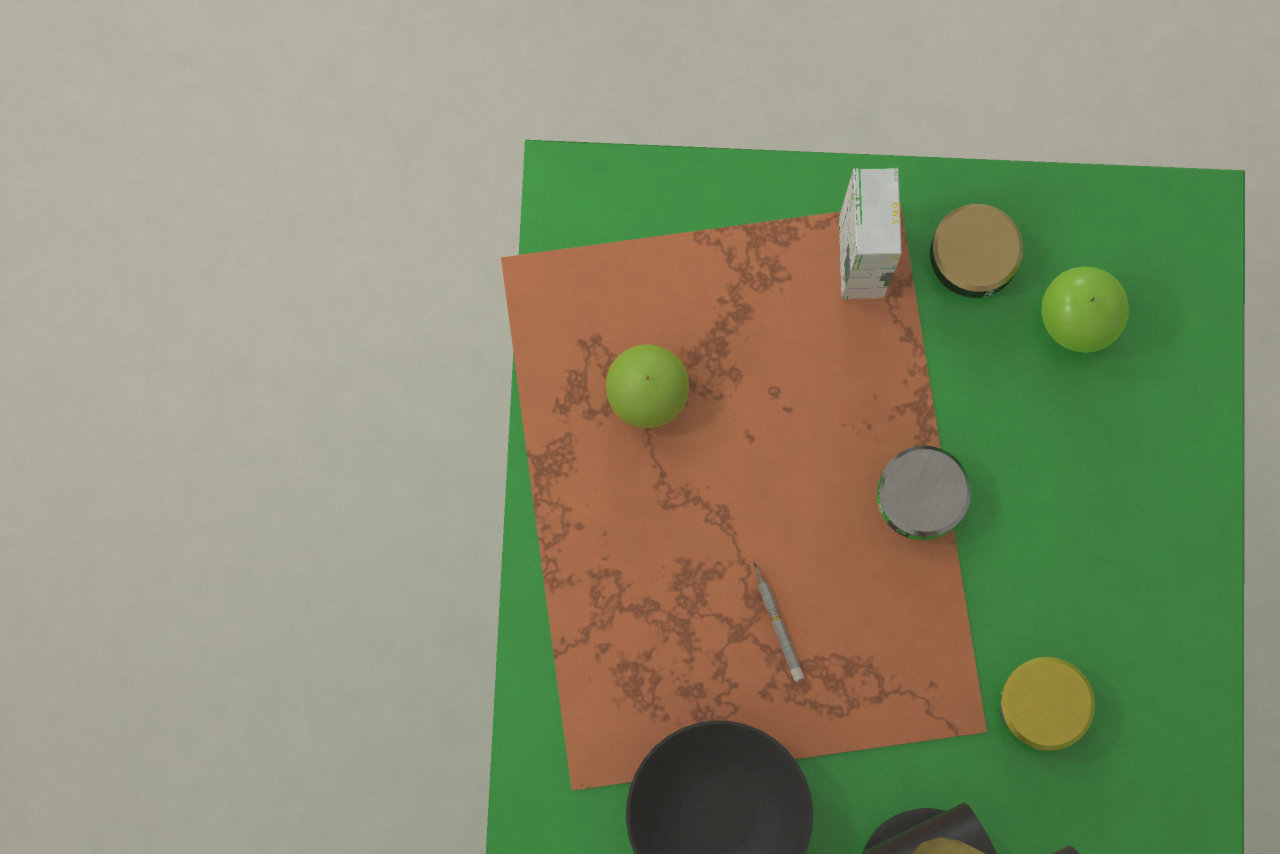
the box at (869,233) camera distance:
2.2 meters
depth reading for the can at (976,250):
2.4 meters
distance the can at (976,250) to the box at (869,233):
0.2 meters
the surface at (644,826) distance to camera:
2.3 meters
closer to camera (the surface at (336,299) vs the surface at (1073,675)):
the surface at (1073,675)
